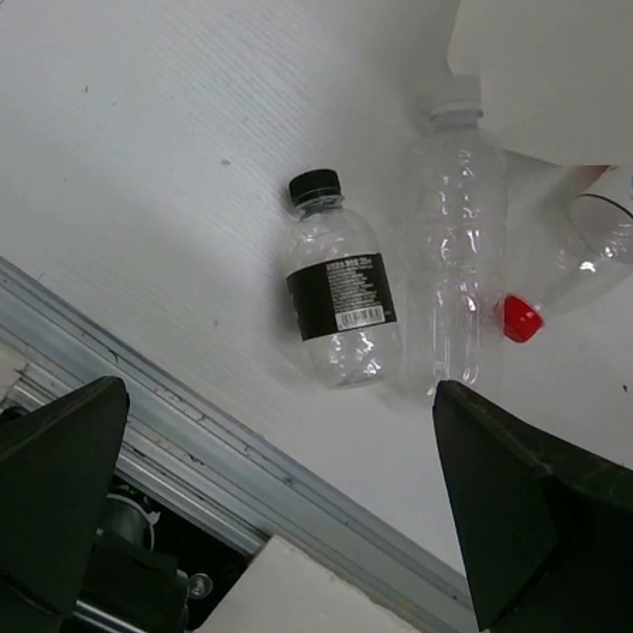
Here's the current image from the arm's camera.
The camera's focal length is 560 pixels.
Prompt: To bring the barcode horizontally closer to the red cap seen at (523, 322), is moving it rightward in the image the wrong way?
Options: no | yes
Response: no

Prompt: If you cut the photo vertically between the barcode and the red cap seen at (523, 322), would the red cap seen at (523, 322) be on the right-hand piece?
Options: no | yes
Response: yes

